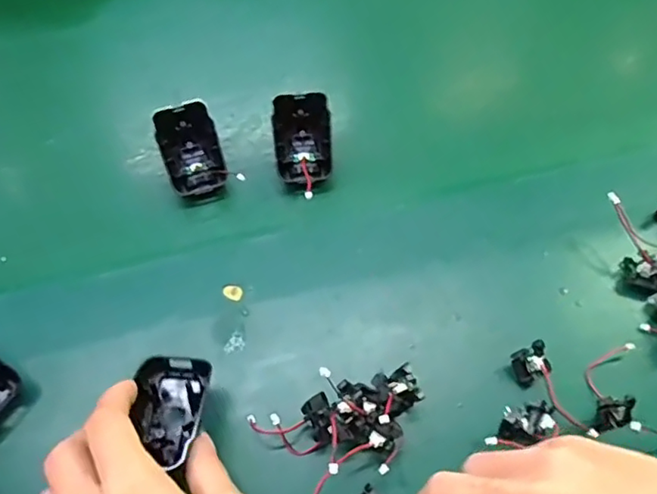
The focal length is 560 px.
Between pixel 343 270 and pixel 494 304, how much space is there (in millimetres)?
104

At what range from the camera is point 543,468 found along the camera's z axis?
239 mm

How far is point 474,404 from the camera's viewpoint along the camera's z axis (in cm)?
34.2

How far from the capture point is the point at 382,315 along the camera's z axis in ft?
1.22

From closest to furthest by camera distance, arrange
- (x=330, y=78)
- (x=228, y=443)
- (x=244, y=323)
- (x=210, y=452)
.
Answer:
(x=210, y=452) < (x=228, y=443) < (x=244, y=323) < (x=330, y=78)

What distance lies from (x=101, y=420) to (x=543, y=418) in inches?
9.25

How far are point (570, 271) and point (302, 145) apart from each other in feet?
0.72

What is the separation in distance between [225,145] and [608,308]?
30.6 cm

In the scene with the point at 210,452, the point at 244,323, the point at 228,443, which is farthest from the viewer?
the point at 244,323

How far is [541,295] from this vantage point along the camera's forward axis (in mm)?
380

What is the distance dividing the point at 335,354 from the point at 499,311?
113 millimetres

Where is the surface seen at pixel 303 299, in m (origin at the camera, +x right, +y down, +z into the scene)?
(-0.017, 0.035, 0.378)

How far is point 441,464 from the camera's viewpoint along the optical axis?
1.078ft

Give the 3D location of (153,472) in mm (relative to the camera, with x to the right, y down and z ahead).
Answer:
(-73, 94, 235)

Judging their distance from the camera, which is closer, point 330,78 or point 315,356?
point 315,356

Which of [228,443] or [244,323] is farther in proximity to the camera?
[244,323]

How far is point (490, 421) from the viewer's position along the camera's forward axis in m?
0.34

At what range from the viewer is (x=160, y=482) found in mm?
234

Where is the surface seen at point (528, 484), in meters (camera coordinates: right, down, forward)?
(0.084, 0.099, 0.235)

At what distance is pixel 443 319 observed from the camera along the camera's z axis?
0.37m

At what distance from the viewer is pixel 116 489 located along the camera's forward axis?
0.742ft

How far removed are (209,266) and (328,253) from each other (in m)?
0.08

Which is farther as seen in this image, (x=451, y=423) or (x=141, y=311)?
(x=141, y=311)
